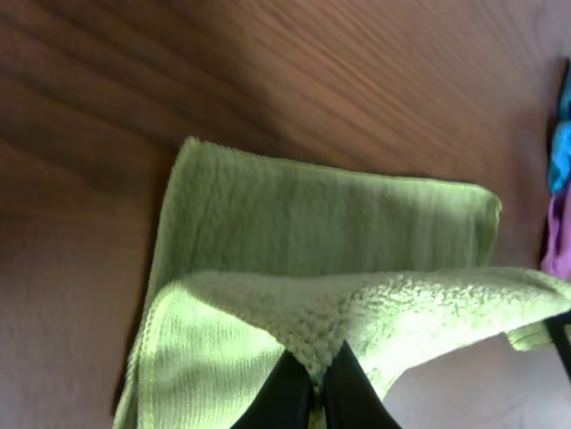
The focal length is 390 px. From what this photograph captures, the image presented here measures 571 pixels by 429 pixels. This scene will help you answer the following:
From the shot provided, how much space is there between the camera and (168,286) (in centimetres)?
14.9

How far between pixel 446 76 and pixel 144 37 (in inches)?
8.65

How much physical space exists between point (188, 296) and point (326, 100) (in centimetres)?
11.7

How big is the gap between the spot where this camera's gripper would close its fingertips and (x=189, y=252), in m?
0.077

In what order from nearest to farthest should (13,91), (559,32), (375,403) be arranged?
(375,403) < (13,91) < (559,32)

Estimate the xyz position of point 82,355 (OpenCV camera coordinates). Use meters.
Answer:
(-0.069, 0.048, 0.137)

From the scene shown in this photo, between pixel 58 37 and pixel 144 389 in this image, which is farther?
pixel 144 389

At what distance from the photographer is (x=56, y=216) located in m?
0.128

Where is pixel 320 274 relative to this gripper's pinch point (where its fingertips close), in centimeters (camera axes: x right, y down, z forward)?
(1.3, -0.2, 10.8)

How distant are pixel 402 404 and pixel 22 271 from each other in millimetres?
259

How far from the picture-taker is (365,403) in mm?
60

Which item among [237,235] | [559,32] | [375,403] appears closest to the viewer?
[375,403]

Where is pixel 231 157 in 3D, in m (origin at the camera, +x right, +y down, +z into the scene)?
(-0.022, -0.024, 0.164)

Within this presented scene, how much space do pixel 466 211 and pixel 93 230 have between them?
0.903 feet

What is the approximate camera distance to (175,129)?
0.490 feet

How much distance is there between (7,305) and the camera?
122 millimetres

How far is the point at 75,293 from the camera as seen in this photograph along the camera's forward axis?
133 millimetres

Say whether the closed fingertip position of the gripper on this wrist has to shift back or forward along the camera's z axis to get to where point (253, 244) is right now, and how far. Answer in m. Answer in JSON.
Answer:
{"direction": "forward", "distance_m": 0.081}

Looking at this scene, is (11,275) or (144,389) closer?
(11,275)

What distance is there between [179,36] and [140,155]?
0.155ft

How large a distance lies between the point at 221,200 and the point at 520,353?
46.3cm

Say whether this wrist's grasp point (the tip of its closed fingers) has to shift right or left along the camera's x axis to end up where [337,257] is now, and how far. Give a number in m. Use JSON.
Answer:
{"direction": "right", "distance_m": 0.022}

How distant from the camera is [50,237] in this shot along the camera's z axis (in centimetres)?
12.7

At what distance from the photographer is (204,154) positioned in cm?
15.7

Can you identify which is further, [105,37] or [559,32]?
[559,32]

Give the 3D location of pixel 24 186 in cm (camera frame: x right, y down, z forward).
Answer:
(-7.8, -0.8, 12.1)

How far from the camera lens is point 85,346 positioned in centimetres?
13.7
